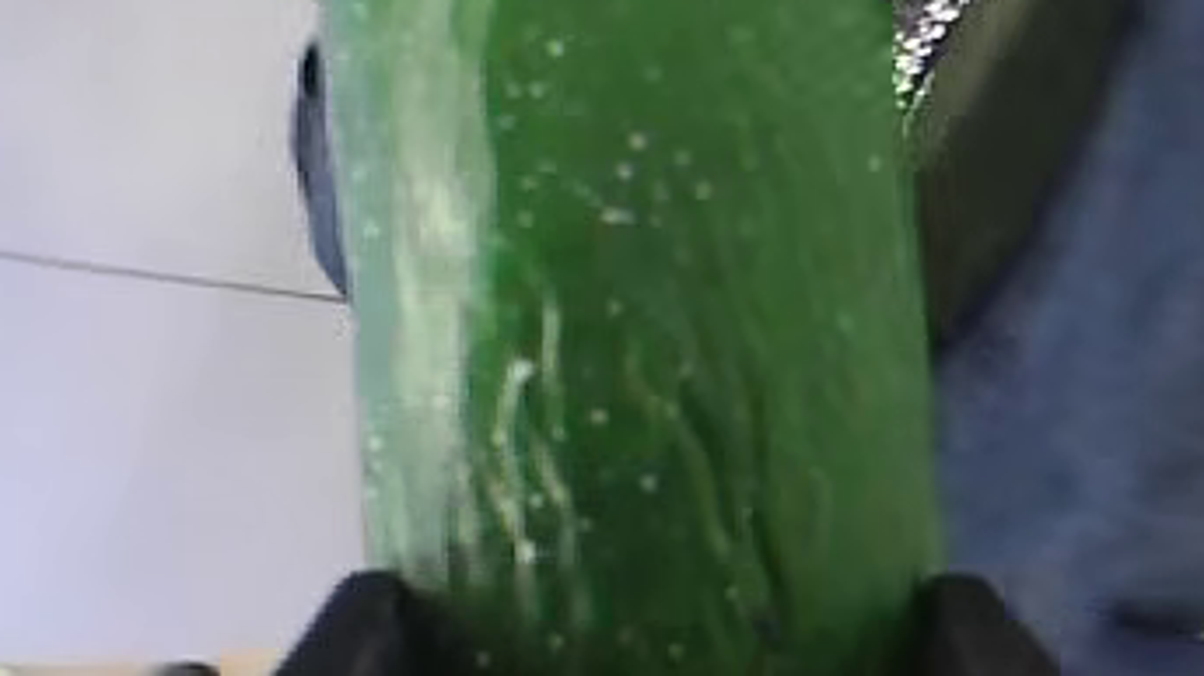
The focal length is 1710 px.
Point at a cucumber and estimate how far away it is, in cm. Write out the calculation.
Position in the image: (617, 124)
Edge pixels: (366, 410), (926, 381)
Apparent span = √((926 − 366)² + (410 − 381)²) = 561 px
Physical span ≈ 3.6 cm
Distance from the camera = focal length × physical span / apparent span = 1710 × 3.6 / 561 = 11.0 cm
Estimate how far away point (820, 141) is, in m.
0.107
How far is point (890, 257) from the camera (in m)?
0.112
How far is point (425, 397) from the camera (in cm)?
10.4
